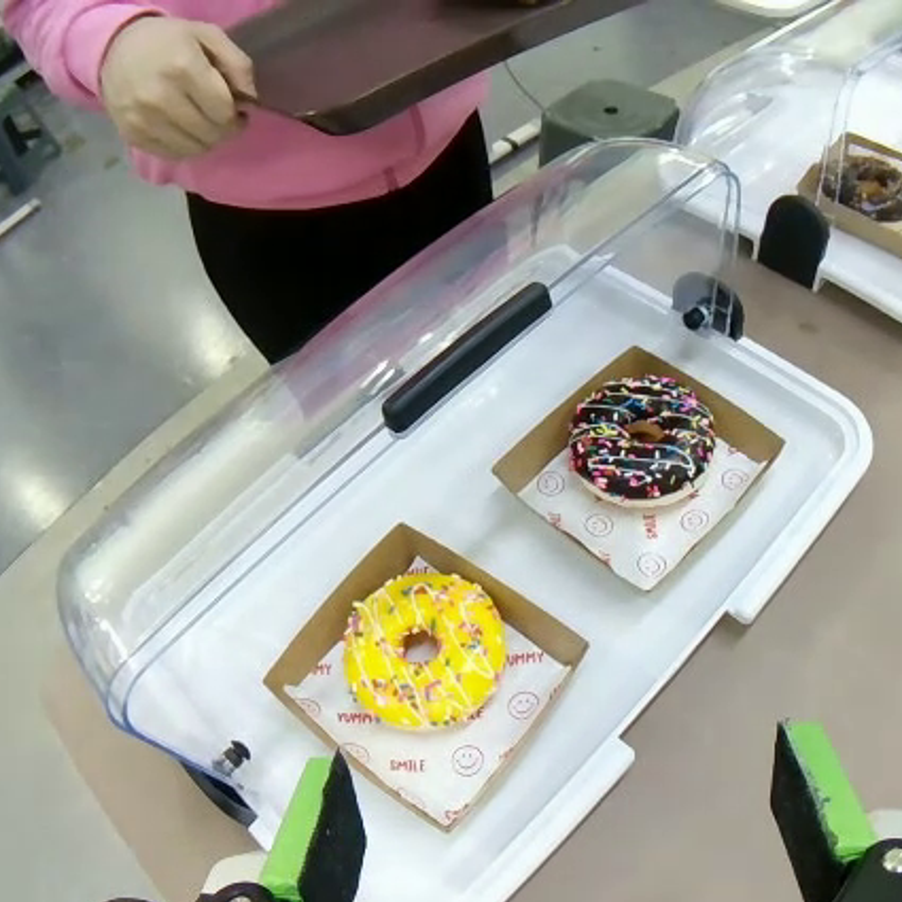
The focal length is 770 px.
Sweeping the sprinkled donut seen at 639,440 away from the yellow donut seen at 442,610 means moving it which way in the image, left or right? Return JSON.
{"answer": "right"}
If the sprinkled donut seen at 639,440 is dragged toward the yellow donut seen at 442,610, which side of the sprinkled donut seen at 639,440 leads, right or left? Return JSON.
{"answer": "left"}
